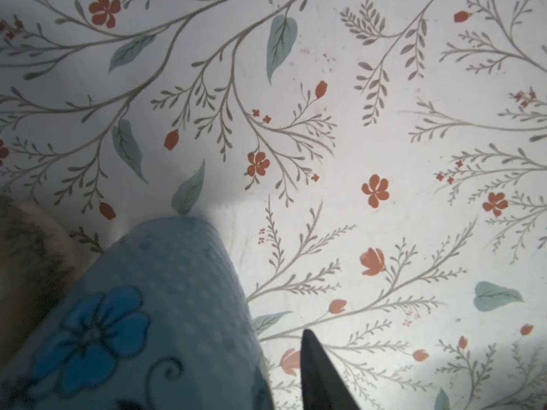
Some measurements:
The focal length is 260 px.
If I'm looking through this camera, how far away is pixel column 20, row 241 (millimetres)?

Its depth is about 88 millimetres.

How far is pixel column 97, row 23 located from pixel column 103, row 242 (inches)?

Around 4.3 inches.

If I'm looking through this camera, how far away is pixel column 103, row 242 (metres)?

It's 0.139 metres away.

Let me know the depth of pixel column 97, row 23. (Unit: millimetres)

That's 127 millimetres.

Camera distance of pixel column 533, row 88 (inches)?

That's 6.3 inches.

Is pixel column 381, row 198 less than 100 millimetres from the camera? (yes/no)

no

